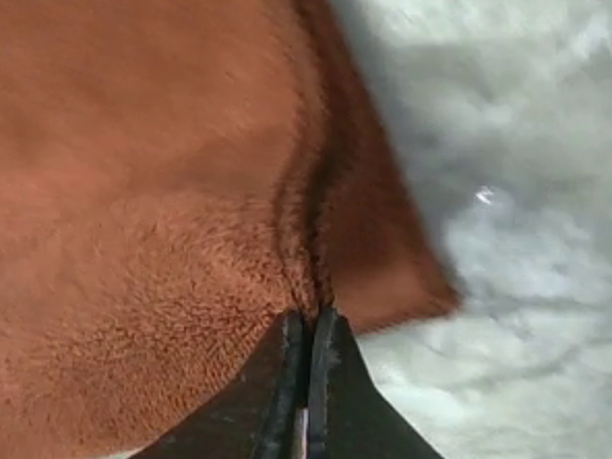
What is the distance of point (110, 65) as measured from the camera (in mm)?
210

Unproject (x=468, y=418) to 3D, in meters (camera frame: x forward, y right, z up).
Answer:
(0.208, 0.042, -0.049)

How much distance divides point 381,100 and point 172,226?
58 mm

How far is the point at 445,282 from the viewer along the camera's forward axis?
0.640ft

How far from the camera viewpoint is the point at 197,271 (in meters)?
0.194

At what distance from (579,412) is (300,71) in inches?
4.13

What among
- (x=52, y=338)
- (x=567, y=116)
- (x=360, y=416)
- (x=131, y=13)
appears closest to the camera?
(x=360, y=416)

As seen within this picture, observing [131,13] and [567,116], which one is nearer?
[567,116]

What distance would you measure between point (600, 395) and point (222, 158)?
106 mm

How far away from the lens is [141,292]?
0.207 m

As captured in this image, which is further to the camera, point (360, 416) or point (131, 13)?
point (131, 13)

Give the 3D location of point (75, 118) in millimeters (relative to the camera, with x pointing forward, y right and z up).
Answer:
(221, -62, 30)

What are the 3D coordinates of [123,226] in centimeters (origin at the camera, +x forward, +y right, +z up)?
(21.0, -4.7, 0.1)

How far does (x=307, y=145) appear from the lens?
18.0 cm

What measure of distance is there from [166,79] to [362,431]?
13.5cm

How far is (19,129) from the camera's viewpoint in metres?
0.231

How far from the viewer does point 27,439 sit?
0.238m

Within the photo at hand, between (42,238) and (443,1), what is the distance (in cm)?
13.1

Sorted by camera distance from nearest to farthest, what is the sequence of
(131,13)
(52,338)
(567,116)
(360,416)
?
(360,416) → (567,116) → (131,13) → (52,338)

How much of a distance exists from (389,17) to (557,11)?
3.6cm

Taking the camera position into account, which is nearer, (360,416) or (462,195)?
(360,416)

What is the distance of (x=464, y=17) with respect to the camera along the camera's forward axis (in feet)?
0.558

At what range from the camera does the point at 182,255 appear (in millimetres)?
196
